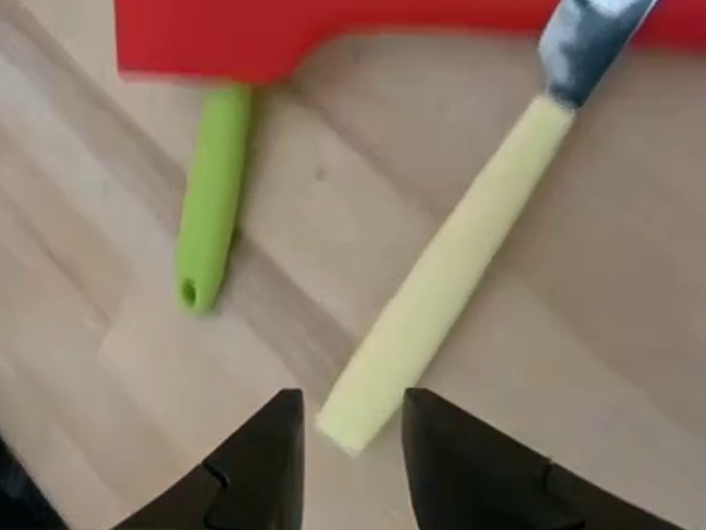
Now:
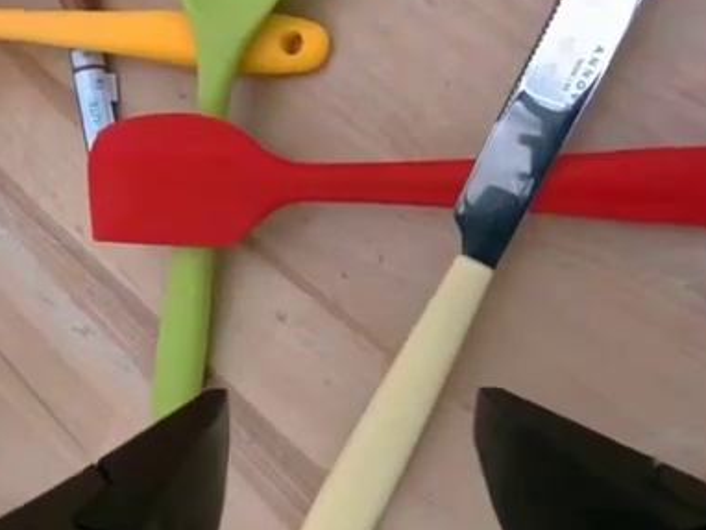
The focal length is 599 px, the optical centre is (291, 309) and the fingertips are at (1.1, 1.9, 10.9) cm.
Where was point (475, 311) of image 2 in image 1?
[546, 165]
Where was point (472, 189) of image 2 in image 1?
[564, 13]
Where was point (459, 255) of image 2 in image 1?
[537, 97]
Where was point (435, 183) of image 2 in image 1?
[518, 9]
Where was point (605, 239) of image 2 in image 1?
out of view
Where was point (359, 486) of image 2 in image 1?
[394, 354]
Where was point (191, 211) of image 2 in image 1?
[229, 41]
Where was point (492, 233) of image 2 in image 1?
[583, 64]
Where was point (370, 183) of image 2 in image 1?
[440, 8]
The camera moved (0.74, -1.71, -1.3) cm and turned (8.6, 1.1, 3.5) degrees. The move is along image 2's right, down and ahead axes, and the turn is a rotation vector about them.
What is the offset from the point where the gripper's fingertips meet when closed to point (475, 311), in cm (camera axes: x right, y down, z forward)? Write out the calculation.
Same point in image 1: (546, 165)
Lens distortion: small
With the camera's turn undone = (546, 165) rotated by (-8.6, -1.1, -3.5) degrees = (520, 244)
Shift in y = 244 − 311 = -67 px
Pixels from centre = 244 − 309 = -65 px
Depth = (focal length × move down − pixels from centre × move ahead) ÷ shift = (599 × (-1.71) − (-65) × (-1.3)) ÷ (-67) = (-1024.29 − 84.5) ÷ (-67) = -1108.79 ÷ (-67) = 16.5 cm
Right of the camera = (x − centre x) × depth ÷ focal length = (475 − 291) × 16.5 ÷ 599 = 5.1 cm
Down from the camera = (y − centre y) × depth ÷ focal length = (311 − 309) × 16.5 ÷ 599 = 0.1 cm
Offset = (right, down, depth) − fingertips = (5.1, 0.1, 16.5) − (1.1, 1.9, 10.9) = (4.0, -1.8, 5.6) cm
Between the fingers? no
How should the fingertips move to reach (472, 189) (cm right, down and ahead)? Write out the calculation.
Same point in image 1: (564, 13)
Lens distortion: small
With the camera's turn undone = (564, 13) rotated by (-8.6, -1.1, -3.5) degrees = (520, 105)
Shift in y = 105 − 189 = -84 px
Pixels from centre = 105 − 309 = -204 px
Depth = (focal length × move down − pixels from centre × move ahead) ÷ shift = (599 × (-1.71) − (-204) × (-1.3)) ÷ (-84) = (-1024.29 − 265.2) ÷ (-84) = -1289.49 ÷ (-84) = 15.4 cm
Right of the camera = (x − centre x) × depth ÷ focal length = (472 − 291) × 15.4 ÷ 599 = 4.7 cm
Down from the camera = (y − centre y) × depth ÷ focal length = (189 − 309) × 15.4 ÷ 599 = -3.1 cm
Offset = (right, down, depth) − fingertips = (4.7, -3.1, 15.4) − (1.1, 1.9, 10.9) = (3.6, -5.0, 4.5) cm
Between the fingers? no
